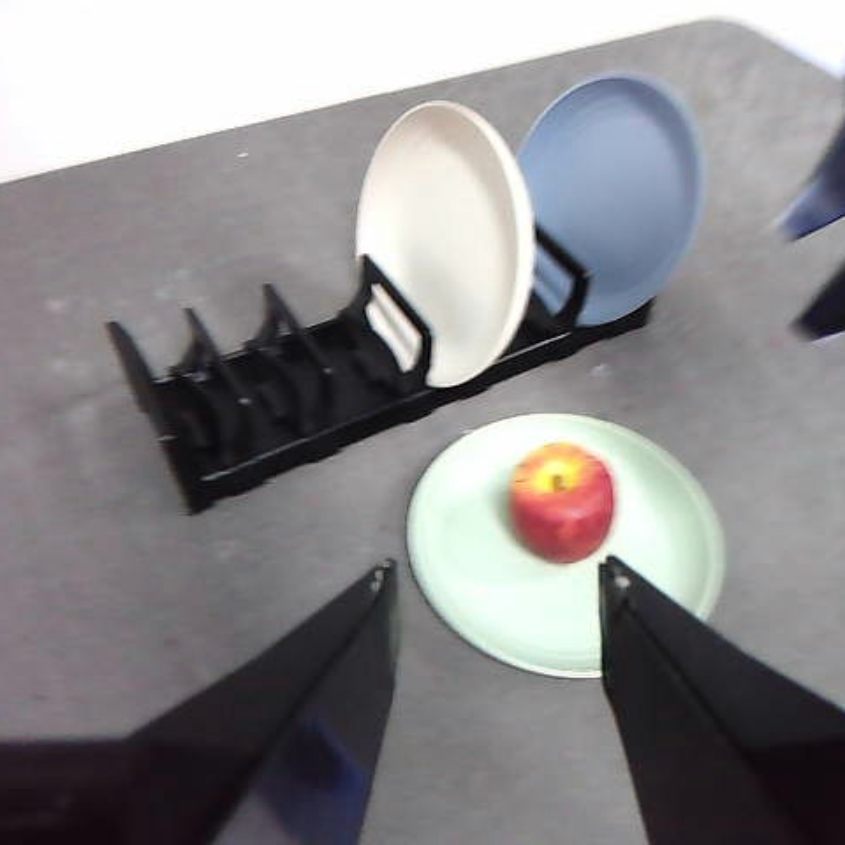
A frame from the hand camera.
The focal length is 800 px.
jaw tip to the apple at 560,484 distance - 36.4 cm
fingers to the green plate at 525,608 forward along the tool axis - 31.7 cm
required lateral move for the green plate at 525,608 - right
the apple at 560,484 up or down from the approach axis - down
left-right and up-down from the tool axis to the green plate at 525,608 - 1.6 cm right / 21.4 cm down
